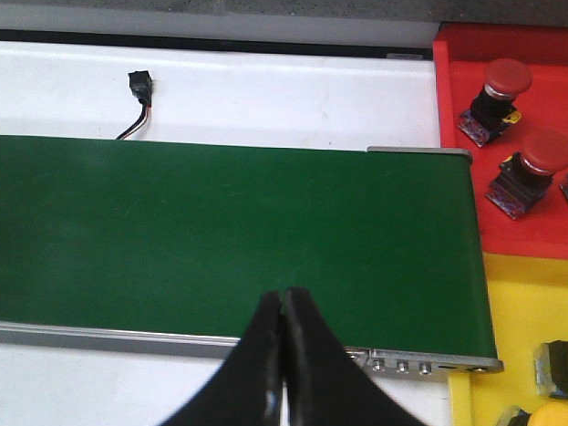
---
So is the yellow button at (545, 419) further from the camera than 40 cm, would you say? no
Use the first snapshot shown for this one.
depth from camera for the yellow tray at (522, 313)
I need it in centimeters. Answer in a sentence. Relative to the camera, the yellow tray at (522, 313) sits at a depth of 34.8 cm.
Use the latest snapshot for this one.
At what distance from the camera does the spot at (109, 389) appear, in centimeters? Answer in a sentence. The spot at (109, 389) appears at a camera distance of 33.5 cm.
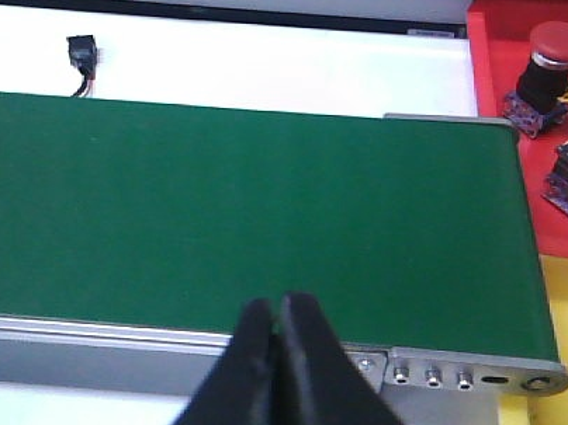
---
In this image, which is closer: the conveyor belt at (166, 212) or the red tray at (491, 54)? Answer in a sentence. Of the red tray at (491, 54) and the conveyor belt at (166, 212), the one nearer the lens is the conveyor belt.
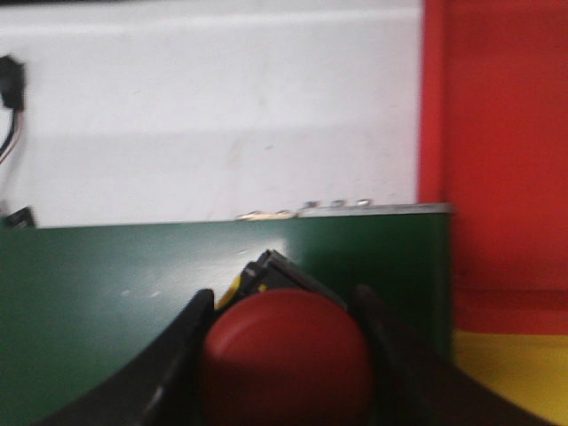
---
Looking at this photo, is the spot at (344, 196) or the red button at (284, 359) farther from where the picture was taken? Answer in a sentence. Checking the spot at (344, 196) against the red button at (284, 359), the farther from the camera turns out to be the spot at (344, 196).
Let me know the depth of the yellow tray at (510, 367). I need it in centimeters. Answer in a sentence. From the viewpoint of this photo, the yellow tray at (510, 367) is 26.7 cm away.
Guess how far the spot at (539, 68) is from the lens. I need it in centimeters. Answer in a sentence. In this image, the depth of the spot at (539, 68) is roughly 30.4 cm.
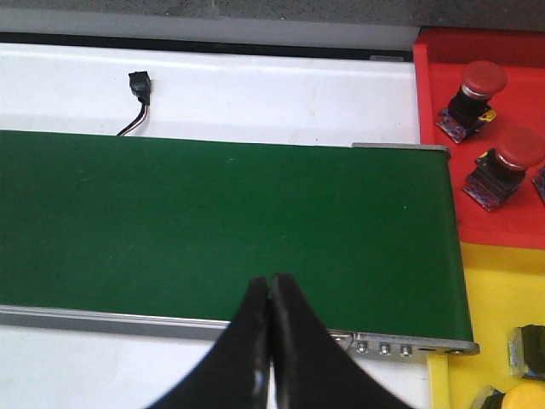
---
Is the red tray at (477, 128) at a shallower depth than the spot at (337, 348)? no
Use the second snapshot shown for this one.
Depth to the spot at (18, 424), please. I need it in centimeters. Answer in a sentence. The picture puts the spot at (18, 424) at a depth of 36.1 cm.
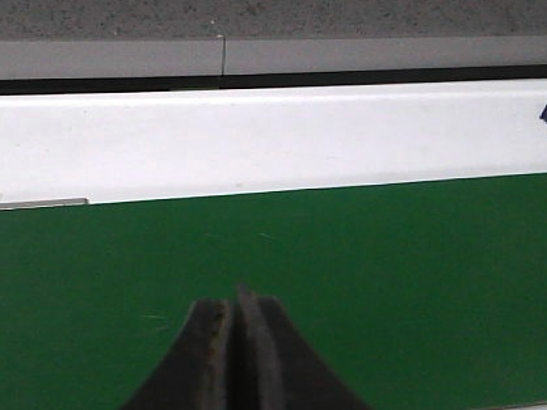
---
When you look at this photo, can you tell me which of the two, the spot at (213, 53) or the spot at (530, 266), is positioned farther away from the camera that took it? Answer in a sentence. Of the spot at (213, 53) and the spot at (530, 266), the more distant from the viewpoint is the spot at (213, 53).
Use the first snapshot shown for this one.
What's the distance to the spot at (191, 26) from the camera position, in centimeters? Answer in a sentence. The depth of the spot at (191, 26) is 48.2 cm.
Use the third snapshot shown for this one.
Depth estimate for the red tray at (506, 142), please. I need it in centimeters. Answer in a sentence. The camera's distance to the red tray at (506, 142) comes out to 29.3 cm.
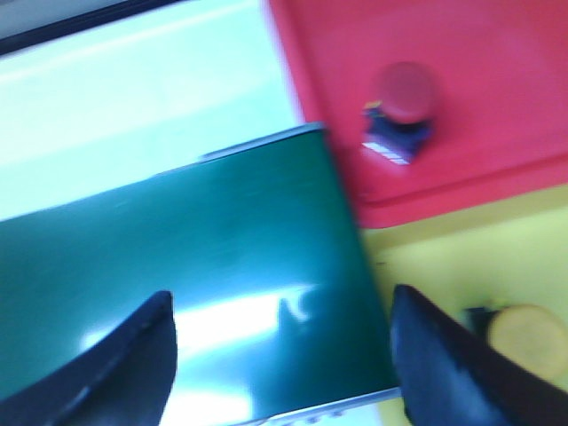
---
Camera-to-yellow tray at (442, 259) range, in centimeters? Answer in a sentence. Judging by eye, the yellow tray at (442, 259) is 30.8 cm from the camera.
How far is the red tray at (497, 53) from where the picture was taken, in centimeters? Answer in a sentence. Looking through the camera, the red tray at (497, 53) is about 34.2 cm away.
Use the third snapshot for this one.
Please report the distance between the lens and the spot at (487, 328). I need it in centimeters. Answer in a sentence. Measured from the camera, the spot at (487, 328) is 24.6 cm away.
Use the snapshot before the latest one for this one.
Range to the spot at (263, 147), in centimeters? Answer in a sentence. The distance from the camera to the spot at (263, 147) is 52.6 cm.
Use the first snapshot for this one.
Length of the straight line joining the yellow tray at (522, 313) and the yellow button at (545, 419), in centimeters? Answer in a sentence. The actual distance between the yellow tray at (522, 313) and the yellow button at (545, 419) is close to 11.1 cm.
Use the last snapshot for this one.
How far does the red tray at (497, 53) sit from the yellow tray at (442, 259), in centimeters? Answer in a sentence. The 3D distance between the yellow tray at (442, 259) and the red tray at (497, 53) comes to 16.8 cm.
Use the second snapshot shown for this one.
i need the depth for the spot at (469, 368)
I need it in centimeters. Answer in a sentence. Along the camera's viewing axis, the spot at (469, 368) is 31.4 cm out.
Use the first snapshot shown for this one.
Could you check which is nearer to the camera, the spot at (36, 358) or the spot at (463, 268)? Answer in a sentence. From the camera's viewpoint, the closer of the spot at (36, 358) and the spot at (463, 268) is the spot at (463, 268).
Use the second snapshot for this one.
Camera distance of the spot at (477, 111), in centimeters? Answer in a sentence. The scene depth at the spot at (477, 111) is 50.9 cm.
